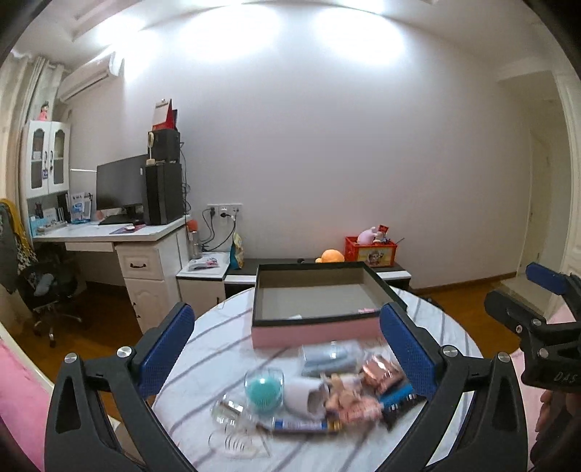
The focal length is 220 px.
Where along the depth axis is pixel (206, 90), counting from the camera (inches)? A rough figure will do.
approximately 50in

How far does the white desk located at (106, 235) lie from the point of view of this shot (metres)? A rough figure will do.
approximately 0.98m

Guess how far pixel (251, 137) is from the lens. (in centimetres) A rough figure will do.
approximately 138cm

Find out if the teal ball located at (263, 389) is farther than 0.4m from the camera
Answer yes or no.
no

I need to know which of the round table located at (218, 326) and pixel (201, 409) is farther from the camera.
the round table located at (218, 326)

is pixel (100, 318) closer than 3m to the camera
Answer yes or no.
yes

